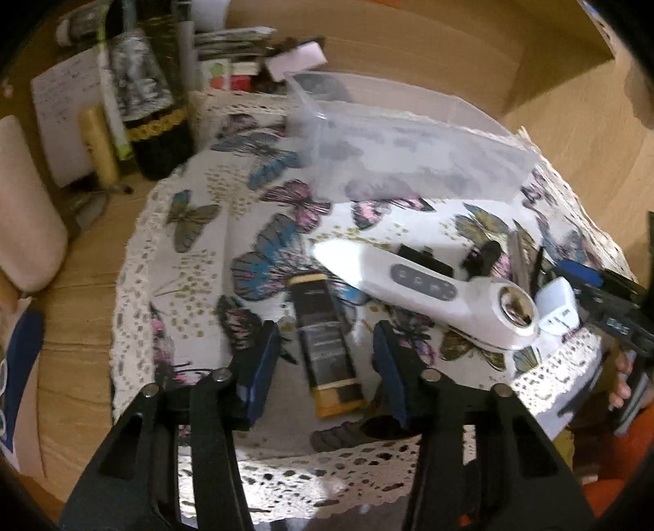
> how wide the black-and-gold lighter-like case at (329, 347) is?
2.3 centimeters
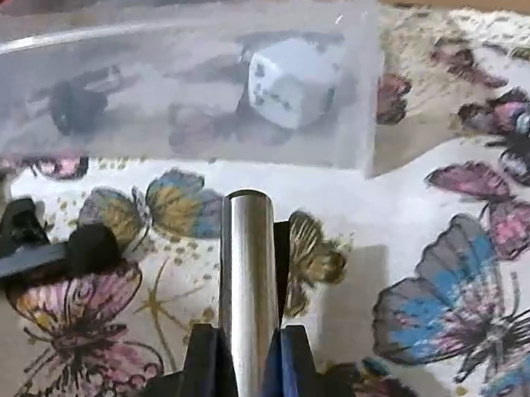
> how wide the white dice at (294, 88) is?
3.6 centimeters
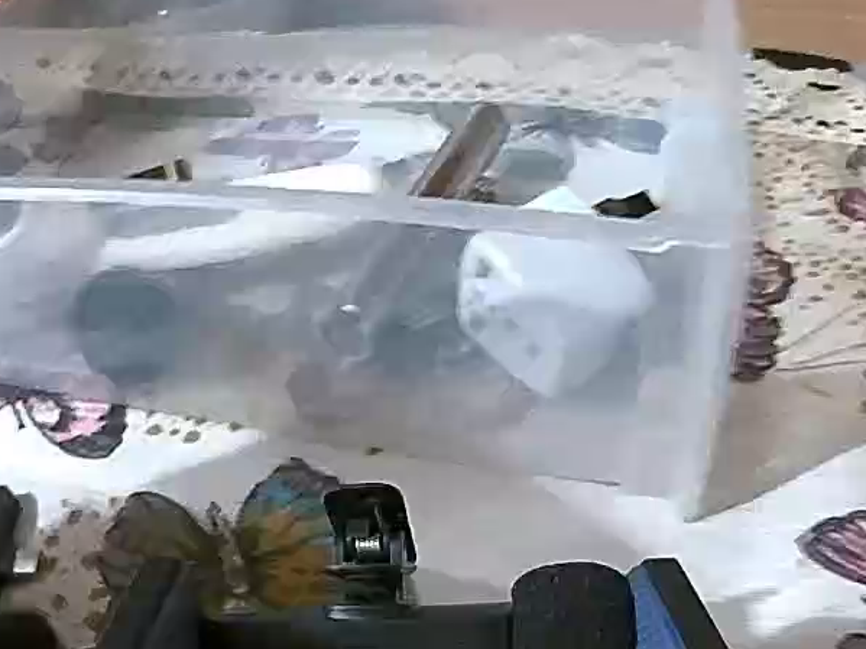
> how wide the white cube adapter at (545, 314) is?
3.3 centimeters
